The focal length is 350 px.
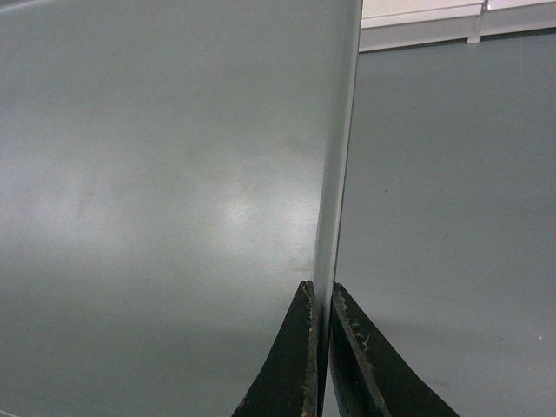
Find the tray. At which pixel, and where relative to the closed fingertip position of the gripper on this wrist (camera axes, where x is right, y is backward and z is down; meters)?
(175, 174), offset (-0.052, -0.035, -0.039)

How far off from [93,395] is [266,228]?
0.271 feet

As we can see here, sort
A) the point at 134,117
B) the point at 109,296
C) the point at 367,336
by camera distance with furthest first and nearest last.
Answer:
1. the point at 134,117
2. the point at 109,296
3. the point at 367,336

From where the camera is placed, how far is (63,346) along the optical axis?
0.417 ft

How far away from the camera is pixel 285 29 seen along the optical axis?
143 millimetres

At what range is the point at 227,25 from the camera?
0.510 feet

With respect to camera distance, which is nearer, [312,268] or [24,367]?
[312,268]

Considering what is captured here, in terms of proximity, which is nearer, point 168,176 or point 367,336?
point 367,336

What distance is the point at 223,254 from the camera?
0.390ft

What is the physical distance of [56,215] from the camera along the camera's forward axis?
0.148m

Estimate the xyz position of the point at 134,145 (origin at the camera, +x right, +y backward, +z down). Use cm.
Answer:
(-6.4, -14.8, -2.9)

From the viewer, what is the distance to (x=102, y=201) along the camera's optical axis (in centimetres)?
14.3

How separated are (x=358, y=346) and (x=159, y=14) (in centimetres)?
18.0

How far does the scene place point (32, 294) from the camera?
0.140 m

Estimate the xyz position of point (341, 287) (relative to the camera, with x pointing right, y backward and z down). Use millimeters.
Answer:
(15, -91, 19)

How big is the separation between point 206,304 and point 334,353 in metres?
0.049

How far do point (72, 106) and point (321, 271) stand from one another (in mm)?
153

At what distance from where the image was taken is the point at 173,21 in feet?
0.550
